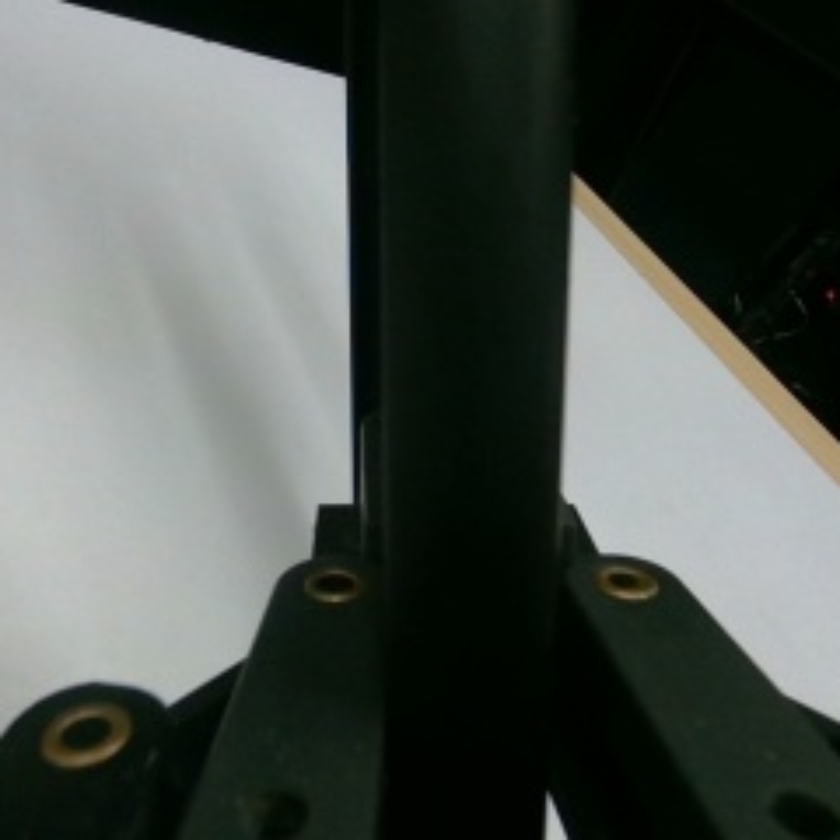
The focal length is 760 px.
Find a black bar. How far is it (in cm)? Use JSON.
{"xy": [474, 54], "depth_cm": 4.7}
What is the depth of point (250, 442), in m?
0.25
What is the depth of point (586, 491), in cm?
30.2
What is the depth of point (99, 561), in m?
0.20
